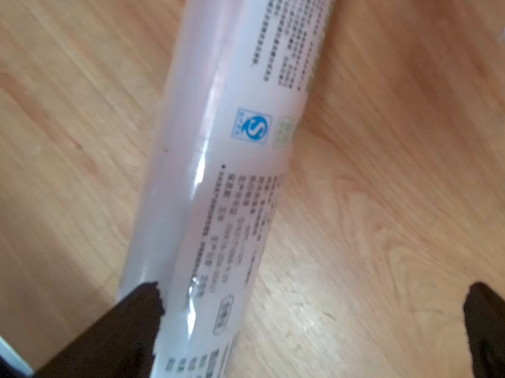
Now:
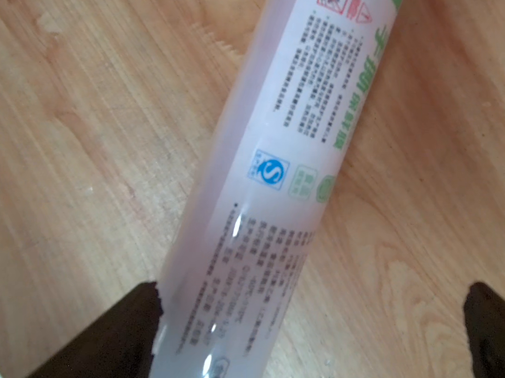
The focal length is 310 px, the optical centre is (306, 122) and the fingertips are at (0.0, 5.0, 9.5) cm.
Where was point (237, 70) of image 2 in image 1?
[174, 13]
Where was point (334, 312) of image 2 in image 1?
[297, 245]
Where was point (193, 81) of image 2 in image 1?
[124, 27]
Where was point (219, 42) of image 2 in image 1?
out of view
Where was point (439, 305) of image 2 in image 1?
[401, 230]
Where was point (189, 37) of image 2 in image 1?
out of view
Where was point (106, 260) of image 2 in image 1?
[66, 215]
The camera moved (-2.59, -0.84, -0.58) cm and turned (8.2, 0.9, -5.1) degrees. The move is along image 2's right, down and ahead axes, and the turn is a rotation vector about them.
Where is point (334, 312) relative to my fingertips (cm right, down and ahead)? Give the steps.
Match in image 1: (297, 245)
Lens distortion: small
Without the rotation = (297, 245) rotated by (-8.2, -0.9, 5.1) degrees = (278, 298)
Disparity in x = 278 - 334 = -56 px
Pixels from centre = 278 - 306 = -28 px
Depth = (focal length * move right - pixels from centre * move ahead) / disparity = (310 * (-2.59) - (-28) * (-0.58)) / (-56) = (-802.9 - 16.24) / (-56) = -819.14 / (-56) = 14.6 cm
Right of the camera ~ 1.3 cm
Down from the camera ~ 8.4 cm
Offset = (right, down, depth) - fingertips = (1.3, 8.4, 14.6) - (0.0, 5.0, 9.5) = (1.3, 3.4, 5.1) cm
Between the fingers? no
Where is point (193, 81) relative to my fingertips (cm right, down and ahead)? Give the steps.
Match in image 1: (124, 27)
Lens distortion: small
Without the rotation = (124, 27) rotated by (-8.2, -0.9, 5.1) degrees = (131, 58)
Disparity in x = 131 - 193 = -62 px
Pixels from centre = 131 - 306 = -175 px
Depth = (focal length * move right - pixels from centre * move ahead) / disparity = (310 * (-2.59) - (-175) * (-0.58)) / (-62) = (-802.9 - 101.5) / (-62) = -904.4 / (-62) = 14.6 cm
Right of the camera = (x - centre x) * depth / focal length = (193 - 306) * 14.6 / 310 = -5.3 cm
Down from the camera = (y - centre y) * depth / focal length = (81 - 122) * 14.6 / 310 = -1.9 cm
Offset = (right, down, depth) - fingertips = (-5.3, -1.9, 14.6) - (0.0, 5.0, 9.5) = (-5.3, -6.9, 5.1) cm
Between the fingers? no
